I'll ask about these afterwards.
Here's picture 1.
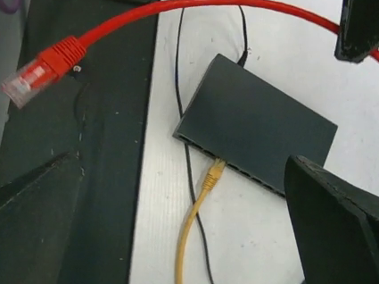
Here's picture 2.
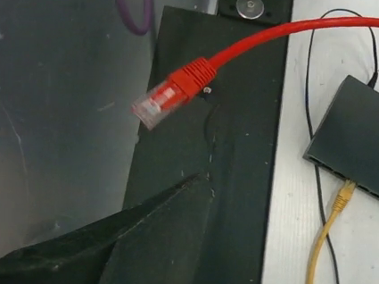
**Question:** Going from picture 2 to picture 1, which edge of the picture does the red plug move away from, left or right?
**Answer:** right

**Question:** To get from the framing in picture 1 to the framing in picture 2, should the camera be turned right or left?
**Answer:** left

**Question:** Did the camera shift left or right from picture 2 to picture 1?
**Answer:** right

